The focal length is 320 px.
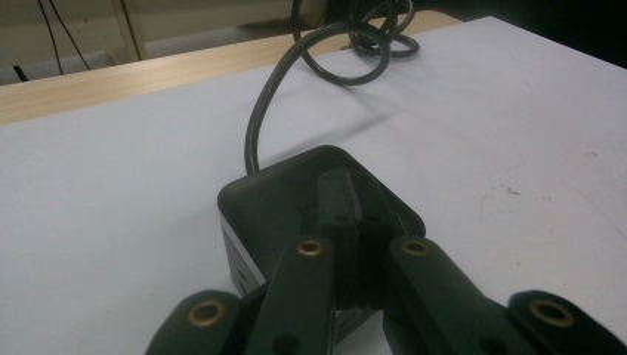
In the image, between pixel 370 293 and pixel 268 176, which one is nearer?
pixel 370 293

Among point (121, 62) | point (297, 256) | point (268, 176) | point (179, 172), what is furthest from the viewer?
point (121, 62)

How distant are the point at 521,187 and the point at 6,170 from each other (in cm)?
32.5

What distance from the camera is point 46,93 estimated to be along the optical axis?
0.275 meters

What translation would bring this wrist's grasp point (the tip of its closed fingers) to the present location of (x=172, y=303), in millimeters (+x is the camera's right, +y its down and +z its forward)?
(-73, 49, 30)

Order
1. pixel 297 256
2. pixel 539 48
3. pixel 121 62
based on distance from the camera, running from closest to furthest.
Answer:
pixel 297 256, pixel 539 48, pixel 121 62

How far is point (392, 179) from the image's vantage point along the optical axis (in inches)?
8.38

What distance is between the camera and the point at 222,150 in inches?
8.49

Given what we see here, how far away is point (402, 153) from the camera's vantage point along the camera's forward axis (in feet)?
0.766

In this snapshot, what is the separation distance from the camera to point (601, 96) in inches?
12.92

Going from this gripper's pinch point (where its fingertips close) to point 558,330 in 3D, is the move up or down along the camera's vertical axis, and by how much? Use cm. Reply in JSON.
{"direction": "down", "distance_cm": 1.8}

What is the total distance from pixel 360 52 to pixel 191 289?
0.288 m

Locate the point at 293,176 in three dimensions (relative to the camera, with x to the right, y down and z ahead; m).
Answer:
(-0.008, 0.000, 0.125)

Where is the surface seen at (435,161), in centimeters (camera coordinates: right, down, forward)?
(8.7, -1.1, 23.0)

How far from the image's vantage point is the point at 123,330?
0.440 feet

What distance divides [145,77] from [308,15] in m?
1.479

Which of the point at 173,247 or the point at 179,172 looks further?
the point at 179,172

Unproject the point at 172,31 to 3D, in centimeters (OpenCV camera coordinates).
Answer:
(-57.3, -59.1, 129.1)

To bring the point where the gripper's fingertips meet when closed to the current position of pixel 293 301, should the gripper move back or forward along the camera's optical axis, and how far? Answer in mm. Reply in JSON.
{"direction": "back", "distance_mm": 56}

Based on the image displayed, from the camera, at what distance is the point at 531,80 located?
34.0 cm

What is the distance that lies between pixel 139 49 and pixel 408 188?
4.569ft

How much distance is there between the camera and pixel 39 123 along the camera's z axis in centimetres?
21.7

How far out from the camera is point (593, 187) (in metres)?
0.228

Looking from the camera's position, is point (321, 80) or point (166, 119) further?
point (321, 80)

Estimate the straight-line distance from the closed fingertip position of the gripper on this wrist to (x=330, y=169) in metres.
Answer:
0.019

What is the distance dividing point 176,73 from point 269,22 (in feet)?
4.798

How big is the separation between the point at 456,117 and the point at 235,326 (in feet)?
0.877
